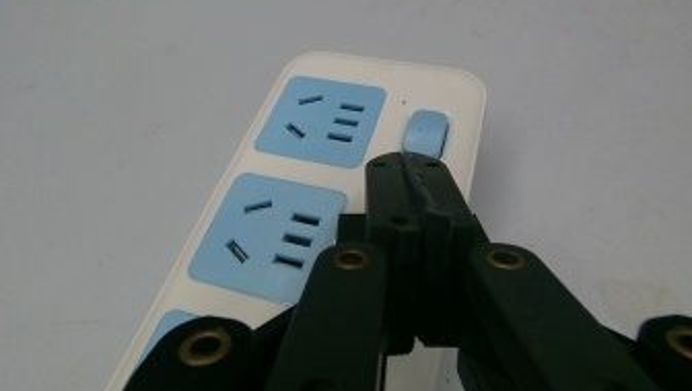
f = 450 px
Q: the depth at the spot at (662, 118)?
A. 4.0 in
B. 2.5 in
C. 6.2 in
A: C.
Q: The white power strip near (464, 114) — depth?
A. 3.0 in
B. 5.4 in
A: B.
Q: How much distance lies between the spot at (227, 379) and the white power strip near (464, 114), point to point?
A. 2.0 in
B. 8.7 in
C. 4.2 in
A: C.
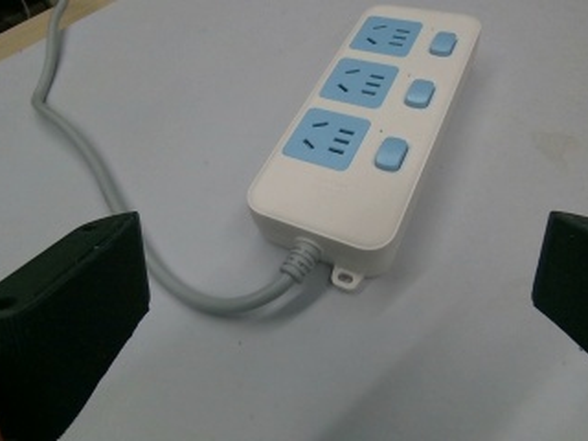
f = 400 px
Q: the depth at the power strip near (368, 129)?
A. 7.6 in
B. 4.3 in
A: A.
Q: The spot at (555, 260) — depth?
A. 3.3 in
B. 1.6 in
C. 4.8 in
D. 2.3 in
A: A.
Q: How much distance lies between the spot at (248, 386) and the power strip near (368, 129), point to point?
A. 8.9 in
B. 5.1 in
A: B.
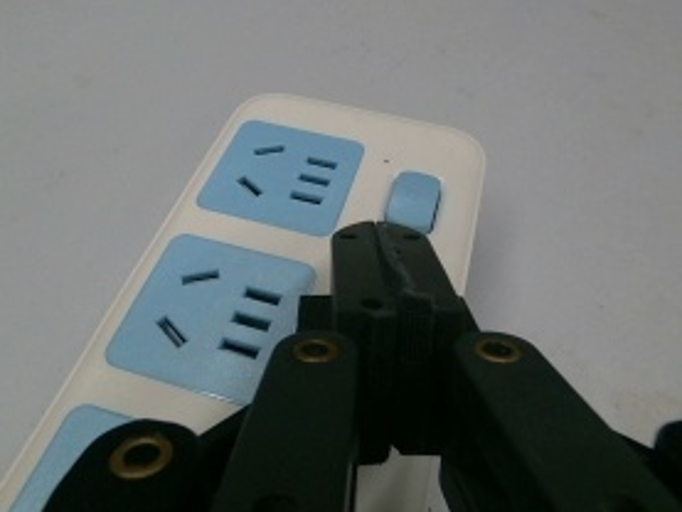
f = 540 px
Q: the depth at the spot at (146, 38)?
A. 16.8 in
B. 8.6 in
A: B.
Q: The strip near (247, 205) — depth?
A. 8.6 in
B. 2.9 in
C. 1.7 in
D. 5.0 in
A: D.
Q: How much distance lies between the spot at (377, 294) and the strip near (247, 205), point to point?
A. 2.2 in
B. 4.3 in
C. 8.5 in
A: A.
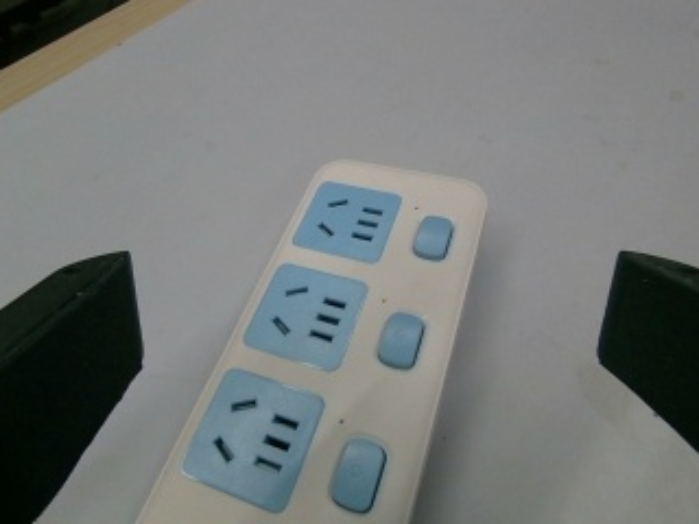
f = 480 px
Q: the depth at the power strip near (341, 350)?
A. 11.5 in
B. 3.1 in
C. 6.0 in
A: C.
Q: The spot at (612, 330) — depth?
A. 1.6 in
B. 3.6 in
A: B.
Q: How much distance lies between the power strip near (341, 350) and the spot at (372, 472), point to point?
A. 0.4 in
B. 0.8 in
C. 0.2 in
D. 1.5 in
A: D.
